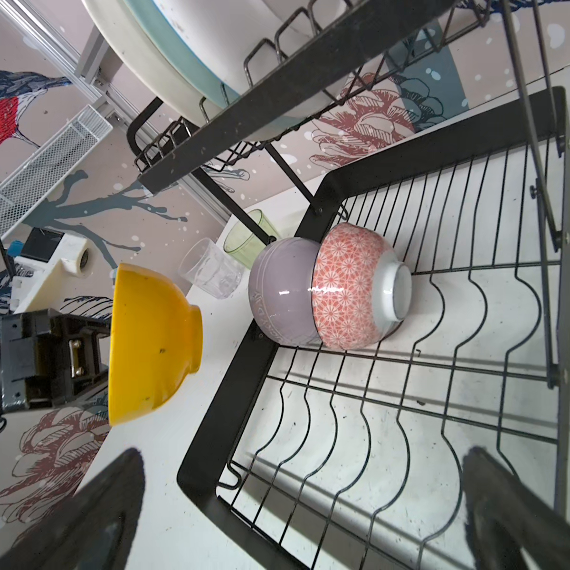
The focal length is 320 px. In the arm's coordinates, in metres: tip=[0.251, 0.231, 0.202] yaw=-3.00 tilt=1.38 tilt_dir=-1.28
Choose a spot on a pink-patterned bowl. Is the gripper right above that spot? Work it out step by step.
Pink-patterned bowl: pixel (353, 286)
Spot straight below the gripper: (490, 567)
Error right in the image ~ -0.009 m
Error up in the image ~ 0.149 m
Image right, in the arm's axes = (cos(yaw), sin(yaw)) = (cos(-3.00), sin(-3.00)) = (-0.990, -0.141)
Image up, in the arm's axes = (-sin(yaw), cos(yaw)) = (0.141, -0.990)
Move = error right * image right + error up * image up = -0.009 * (-0.990, -0.141) + 0.149 * (0.141, -0.990) = (0.030, -0.146) m
Goal = tip + move = (0.251, 0.231) + (0.030, -0.146) = (0.281, 0.085) m
Distance to move = sqrt(0.030**2 + (-0.146)**2) = 0.149 m
Lined up (within 0.02 m)? 0.149 >= 0.02, so no
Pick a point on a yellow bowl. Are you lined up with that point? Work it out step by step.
Yellow bowl: pixel (150, 346)
Spot straight below the gripper: (490, 567)
Error right in the image ~ -0.120 m
Error up in the image ~ 0.095 m
Image right, in the arm's axes = (cos(yaw), sin(yaw)) = (cos(-3.00), sin(-3.00)) = (-0.990, -0.141)
Image up, in the arm's axes = (-sin(yaw), cos(yaw)) = (0.141, -0.990)
Move = error right * image right + error up * image up = -0.120 * (-0.990, -0.141) + 0.095 * (0.141, -0.990) = (0.132, -0.077) m
Goal = tip + move = (0.251, 0.231) + (0.132, -0.077) = (0.383, 0.154) m
Distance to move = sqrt(0.132**2 + (-0.077)**2) = 0.153 m
Lined up (within 0.02 m)? 0.153 >= 0.02, so no
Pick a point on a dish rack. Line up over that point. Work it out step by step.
Dish rack: pixel (225, 394)
Spot straight below the gripper: (490, 567)
Error right in the image ~ -0.192 m
Error up in the image ~ 0.146 m
Image right, in the arm's axes = (cos(yaw), sin(yaw)) = (cos(-3.00), sin(-3.00)) = (-0.990, -0.141)
Image up, in the arm's axes = (-sin(yaw), cos(yaw)) = (0.141, -0.990)
Move = error right * image right + error up * image up = -0.192 * (-0.990, -0.141) + 0.146 * (0.141, -0.990) = (0.211, -0.117) m
Goal = tip + move = (0.251, 0.231) + (0.211, -0.117) = (0.462, 0.114) m
Distance to move = sqrt(0.211**2 + (-0.117)**2) = 0.241 m
Lined up to begin with (within 0.02 m)? 0.241 >= 0.02, so no
